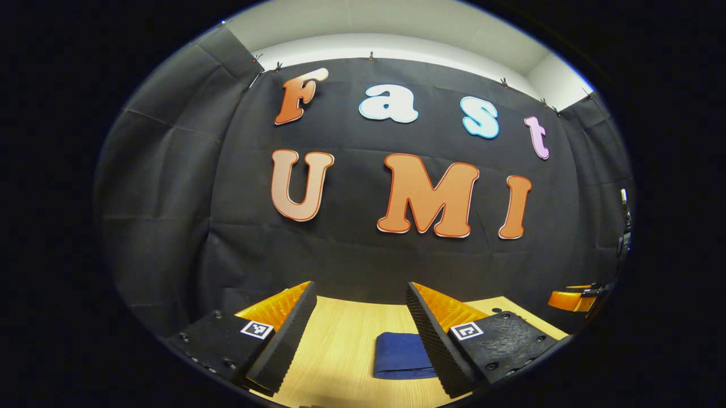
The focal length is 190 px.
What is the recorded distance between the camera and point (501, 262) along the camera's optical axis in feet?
1.88

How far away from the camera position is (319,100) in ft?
1.66

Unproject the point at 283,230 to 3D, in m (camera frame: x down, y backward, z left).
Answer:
(0.099, -0.633, 0.294)

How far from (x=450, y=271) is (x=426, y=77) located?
0.82 metres

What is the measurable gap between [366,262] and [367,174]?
1.139ft

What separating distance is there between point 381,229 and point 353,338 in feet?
1.40

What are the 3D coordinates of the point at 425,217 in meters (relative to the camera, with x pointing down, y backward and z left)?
(0.037, -0.559, -0.205)

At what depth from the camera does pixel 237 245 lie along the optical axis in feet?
2.04

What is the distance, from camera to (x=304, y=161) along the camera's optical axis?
0.57 metres

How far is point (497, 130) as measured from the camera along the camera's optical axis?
0.47 m

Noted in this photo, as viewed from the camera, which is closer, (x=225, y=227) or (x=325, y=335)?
(x=325, y=335)

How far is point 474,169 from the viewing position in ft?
1.68

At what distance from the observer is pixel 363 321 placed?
53.3 cm

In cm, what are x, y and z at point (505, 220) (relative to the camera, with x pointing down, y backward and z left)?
(5.4, -53.4, -54.5)

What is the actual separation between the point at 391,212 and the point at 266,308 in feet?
1.70

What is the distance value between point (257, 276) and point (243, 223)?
26.9 centimetres

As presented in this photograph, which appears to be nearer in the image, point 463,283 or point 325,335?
point 325,335

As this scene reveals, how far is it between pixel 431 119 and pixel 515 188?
434mm

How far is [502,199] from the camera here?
0.53m

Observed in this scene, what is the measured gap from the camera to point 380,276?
634mm
